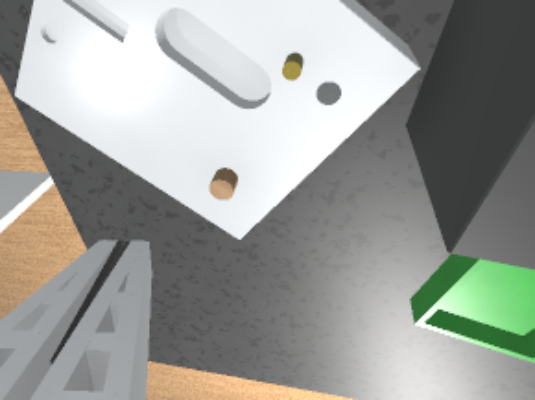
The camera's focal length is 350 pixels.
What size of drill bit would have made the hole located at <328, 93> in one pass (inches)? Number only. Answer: 0.5
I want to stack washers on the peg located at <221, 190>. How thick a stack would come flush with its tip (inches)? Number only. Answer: 0.5
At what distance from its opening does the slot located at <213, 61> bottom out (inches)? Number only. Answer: 0.5
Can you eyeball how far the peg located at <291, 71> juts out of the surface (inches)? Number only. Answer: 0.6
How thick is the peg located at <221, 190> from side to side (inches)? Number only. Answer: 0.6
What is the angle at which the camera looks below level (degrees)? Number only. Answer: 51
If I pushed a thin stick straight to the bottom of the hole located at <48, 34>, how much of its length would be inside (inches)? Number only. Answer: 0.2
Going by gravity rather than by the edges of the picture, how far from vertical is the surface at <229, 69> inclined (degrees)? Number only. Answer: 90
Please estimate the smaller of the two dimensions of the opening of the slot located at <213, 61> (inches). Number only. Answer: 1.1
